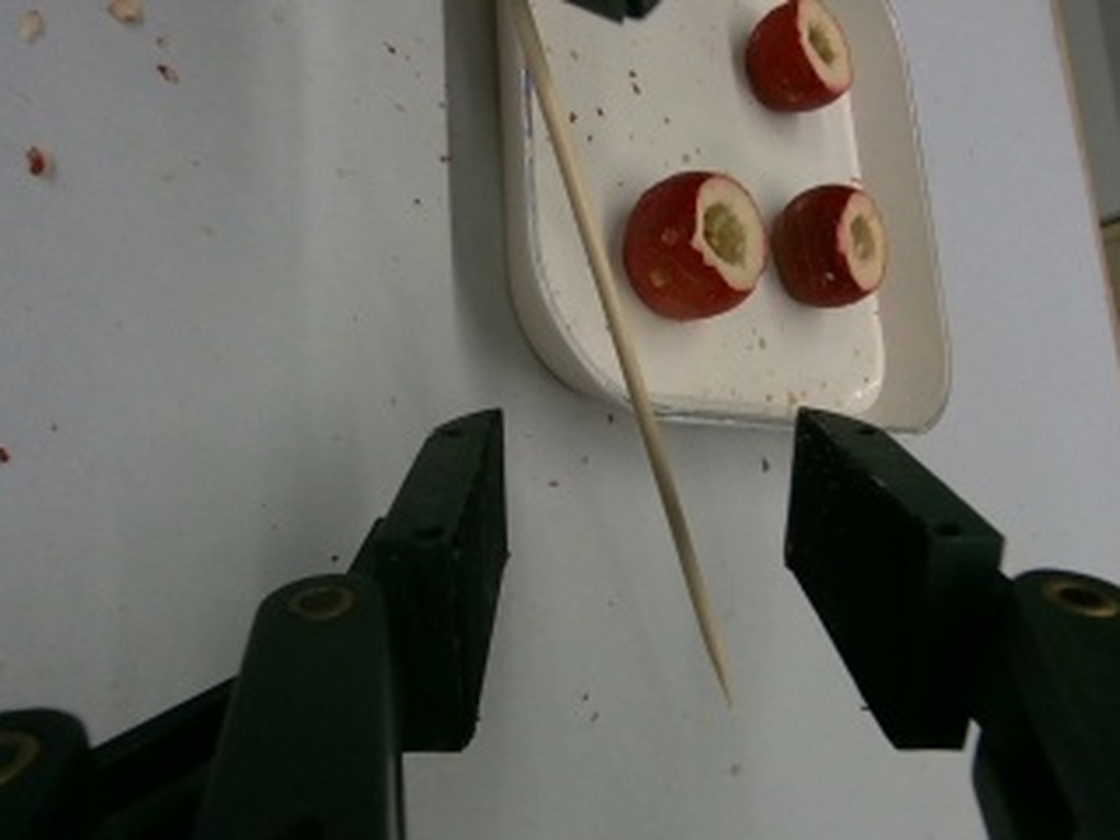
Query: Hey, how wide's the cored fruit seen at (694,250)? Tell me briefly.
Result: The cored fruit seen at (694,250): about 3.1 cm.
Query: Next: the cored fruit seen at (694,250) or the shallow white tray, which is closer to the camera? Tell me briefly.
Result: The cored fruit is closer.
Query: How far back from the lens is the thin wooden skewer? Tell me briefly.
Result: Close to 13.3 cm.
